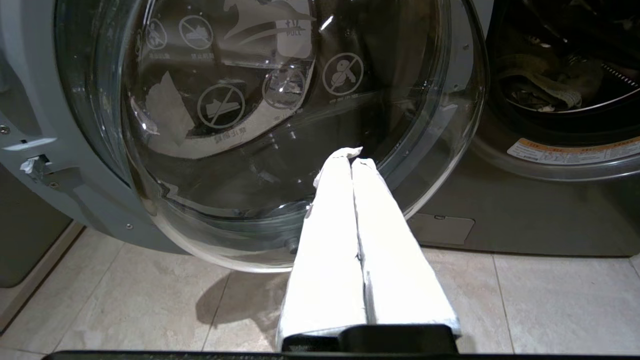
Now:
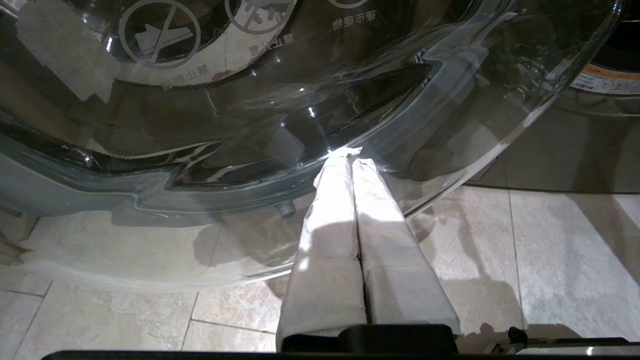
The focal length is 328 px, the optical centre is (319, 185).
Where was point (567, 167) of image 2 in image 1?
[538, 229]
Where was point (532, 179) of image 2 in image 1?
[511, 242]
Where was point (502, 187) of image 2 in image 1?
[486, 251]
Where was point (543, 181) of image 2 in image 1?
[521, 244]
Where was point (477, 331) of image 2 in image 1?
out of view
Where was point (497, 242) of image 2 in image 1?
[487, 302]
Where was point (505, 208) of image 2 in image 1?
[491, 271]
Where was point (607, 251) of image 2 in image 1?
[591, 311]
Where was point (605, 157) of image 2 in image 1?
[566, 219]
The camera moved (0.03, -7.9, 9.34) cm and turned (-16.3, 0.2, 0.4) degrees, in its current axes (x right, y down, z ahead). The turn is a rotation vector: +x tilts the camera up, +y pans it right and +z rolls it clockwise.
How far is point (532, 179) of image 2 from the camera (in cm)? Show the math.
Same point in image 1: (511, 242)
Lens distortion: small
Corrected for the turn = (511, 242) rotated by (16.3, -0.2, -0.4) degrees = (508, 147)
Disparity in y = 147 − 179 = -32 px
Pixels from centre = 147 − 185 = -38 px
Depth = (focal length × move down − pixels from centre × move ahead) ÷ disparity = (328 × (-7.9) − (-38) × 9.34) ÷ (-32) = (-2591.2 − (-354.92)) ÷ (-32) = -2236.28 ÷ (-32) = 69.9 cm
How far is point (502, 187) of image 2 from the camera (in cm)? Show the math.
Same point in image 1: (486, 251)
Lens distortion: small
Corrected for the turn = (486, 251) rotated by (16.3, -0.2, -0.4) degrees = (482, 156)
Disparity in y = 156 − 187 = -31 px
Pixels from centre = 156 − 185 = -29 px
Depth = (focal length × move down − pixels from centre × move ahead) ÷ disparity = (328 × (-7.9) − (-29) × 9.34) ÷ (-31) = (-2591.2 − (-270.86)) ÷ (-31) = -2320.34 ÷ (-31) = 74.8 cm
